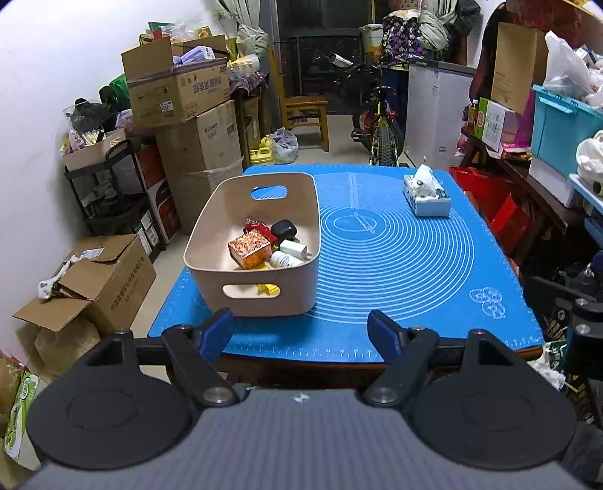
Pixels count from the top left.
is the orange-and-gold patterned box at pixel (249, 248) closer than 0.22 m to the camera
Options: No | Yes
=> No
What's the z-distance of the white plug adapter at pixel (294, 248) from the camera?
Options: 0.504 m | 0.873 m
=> 0.504 m
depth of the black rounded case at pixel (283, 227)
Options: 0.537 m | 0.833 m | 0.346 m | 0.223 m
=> 0.537 m
